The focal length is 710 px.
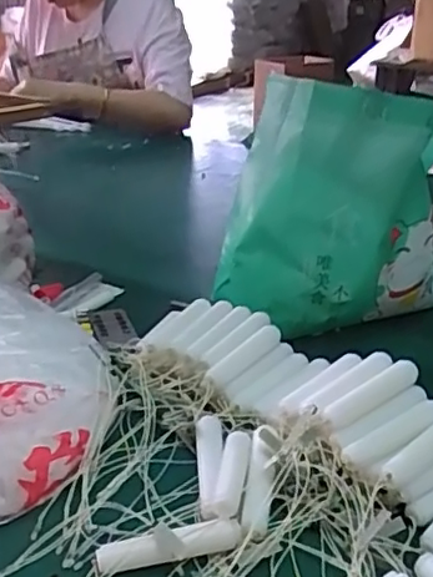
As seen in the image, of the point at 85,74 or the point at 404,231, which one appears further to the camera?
the point at 85,74

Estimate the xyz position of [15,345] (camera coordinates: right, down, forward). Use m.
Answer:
(-0.165, 0.047, 0.581)

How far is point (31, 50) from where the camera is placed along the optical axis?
1701 millimetres

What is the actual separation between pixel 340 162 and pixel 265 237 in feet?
0.35

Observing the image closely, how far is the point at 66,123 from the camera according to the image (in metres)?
1.54

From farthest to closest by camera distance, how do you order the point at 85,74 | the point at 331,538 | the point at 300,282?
1. the point at 85,74
2. the point at 300,282
3. the point at 331,538

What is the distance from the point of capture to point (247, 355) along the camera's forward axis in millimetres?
600

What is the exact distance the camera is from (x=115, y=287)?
0.81m

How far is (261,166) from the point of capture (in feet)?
2.26

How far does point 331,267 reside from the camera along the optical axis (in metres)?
0.66

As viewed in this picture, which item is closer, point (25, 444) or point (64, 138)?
point (25, 444)

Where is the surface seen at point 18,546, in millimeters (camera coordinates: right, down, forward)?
(-129, 168, 456)

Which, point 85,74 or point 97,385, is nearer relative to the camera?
point 97,385

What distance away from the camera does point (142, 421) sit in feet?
1.86

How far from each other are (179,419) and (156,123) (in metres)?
1.07

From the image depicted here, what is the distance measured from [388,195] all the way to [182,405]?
0.26 m

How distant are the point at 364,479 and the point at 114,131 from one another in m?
1.20

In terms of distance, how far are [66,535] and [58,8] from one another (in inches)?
52.80

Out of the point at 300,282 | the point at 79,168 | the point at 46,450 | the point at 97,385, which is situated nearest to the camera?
the point at 46,450

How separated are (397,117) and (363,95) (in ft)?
0.11

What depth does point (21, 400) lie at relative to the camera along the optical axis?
0.52m

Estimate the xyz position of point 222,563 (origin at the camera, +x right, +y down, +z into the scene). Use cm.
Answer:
(0.4, 17.1, 43.5)

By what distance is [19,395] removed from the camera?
0.53 meters
